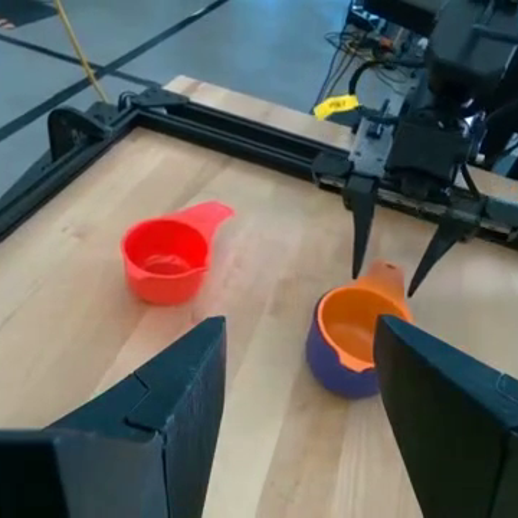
In the photo, the navy cup seen at [335, 380] is found to the right of the gripper.
In the gripper's forward direction, the gap from the tips to the navy cup seen at [335, 380] measures 20.6 centimetres.
On the wrist cam picture, the navy cup seen at [335, 380] is away from where the fingers aim, vertically, by 14.9 centimetres down.
